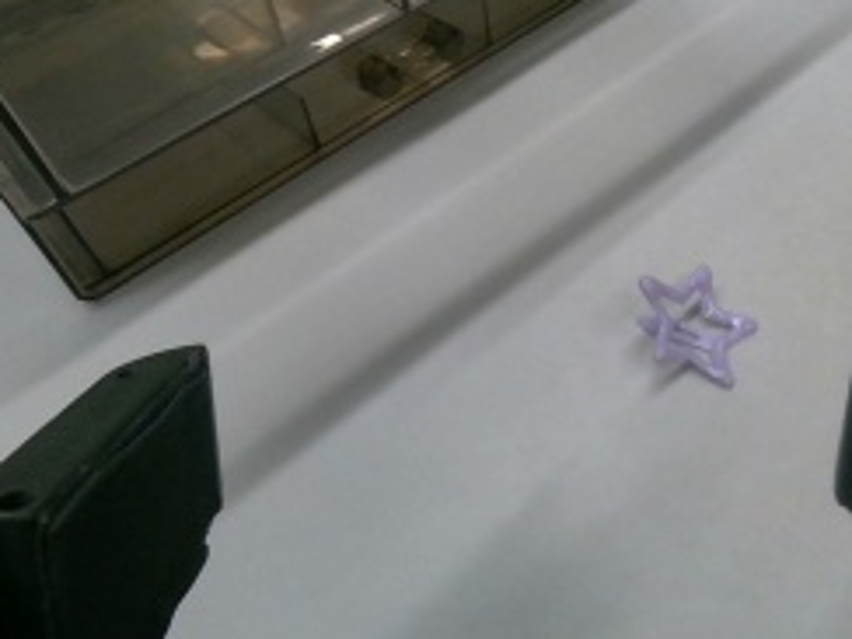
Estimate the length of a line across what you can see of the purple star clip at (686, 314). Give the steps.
Physical span ≈ 2.4 cm
Edge pixels: (648, 299), (741, 337)
Span in the image = √((741 − 648)² + (337 − 299)²) = 100 px
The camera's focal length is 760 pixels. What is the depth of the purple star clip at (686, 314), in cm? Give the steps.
Distance from the camera = focal length × physical span / span in the image = 760 × 2.4 / 100 = 18.2 cm
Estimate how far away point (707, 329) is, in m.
0.175
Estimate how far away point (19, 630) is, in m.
0.061
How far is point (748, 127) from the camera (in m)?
0.218
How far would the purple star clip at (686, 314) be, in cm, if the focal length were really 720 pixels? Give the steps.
Distance from the camera = focal length × physical span / span in the image = 720 × 2.4 / 100 = 17.3 cm
